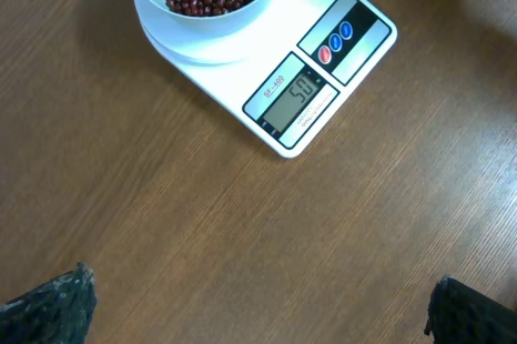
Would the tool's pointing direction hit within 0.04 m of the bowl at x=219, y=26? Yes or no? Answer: No.
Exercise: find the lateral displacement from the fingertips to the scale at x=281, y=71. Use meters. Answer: Right by 0.011 m.
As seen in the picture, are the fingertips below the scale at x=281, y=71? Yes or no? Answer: Yes.
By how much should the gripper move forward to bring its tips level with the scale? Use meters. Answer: Around 0.244 m.
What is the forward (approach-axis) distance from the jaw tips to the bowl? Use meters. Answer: Around 0.216 m.
